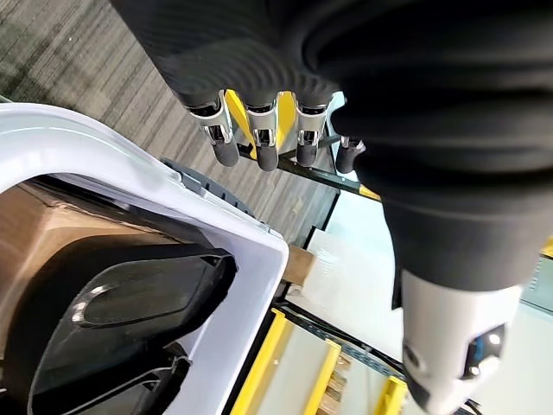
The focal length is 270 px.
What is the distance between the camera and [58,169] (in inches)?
4.19

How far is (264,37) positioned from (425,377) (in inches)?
4.04

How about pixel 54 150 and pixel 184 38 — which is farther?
pixel 54 150

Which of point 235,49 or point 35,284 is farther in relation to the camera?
point 35,284

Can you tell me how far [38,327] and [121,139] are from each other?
0.152 m

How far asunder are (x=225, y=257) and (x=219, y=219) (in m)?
0.162

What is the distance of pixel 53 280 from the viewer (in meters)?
0.192

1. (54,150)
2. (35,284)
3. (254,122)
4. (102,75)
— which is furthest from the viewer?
(102,75)

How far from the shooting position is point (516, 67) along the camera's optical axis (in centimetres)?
3.9

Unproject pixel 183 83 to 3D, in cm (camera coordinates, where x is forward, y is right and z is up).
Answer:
(8.6, -3.1, 4.4)

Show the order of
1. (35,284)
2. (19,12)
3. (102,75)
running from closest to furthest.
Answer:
(35,284) → (19,12) → (102,75)

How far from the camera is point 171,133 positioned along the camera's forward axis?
30.15 inches

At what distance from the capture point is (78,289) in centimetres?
19.0

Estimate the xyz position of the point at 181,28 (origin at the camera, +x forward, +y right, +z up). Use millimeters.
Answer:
(64, -24, 46)

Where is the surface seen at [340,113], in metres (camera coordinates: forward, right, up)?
(0.066, 0.014, 0.027)

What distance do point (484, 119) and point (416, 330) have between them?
58mm

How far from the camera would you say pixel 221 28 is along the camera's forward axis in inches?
2.48

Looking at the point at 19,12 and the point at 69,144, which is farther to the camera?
the point at 19,12

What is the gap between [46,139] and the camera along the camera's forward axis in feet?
0.328

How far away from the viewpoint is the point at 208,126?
5.21 inches

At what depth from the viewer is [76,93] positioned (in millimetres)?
562

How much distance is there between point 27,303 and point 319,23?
0.249 meters
